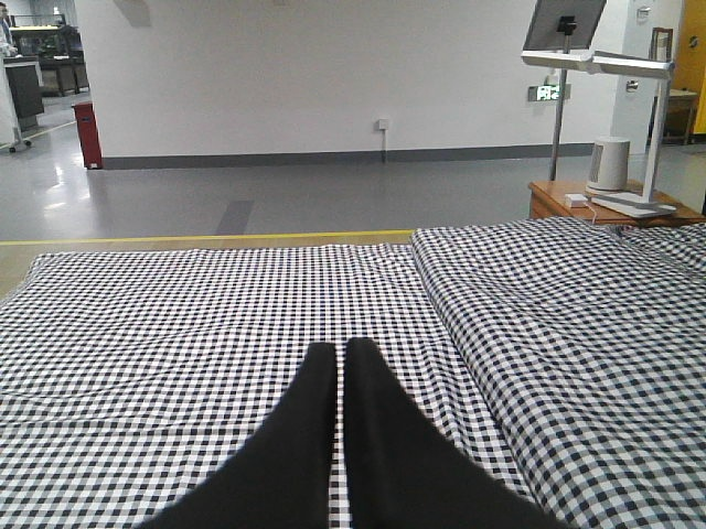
Question: How long does the white cylinder seen at (611,149) measure from end to end? No need to be exact.
Answer: Around 0.2 metres long.

Question: From this vantage point, how far off is the white cylinder seen at (611,149)? No need to be exact.
Answer: I'd say 1.8 metres.

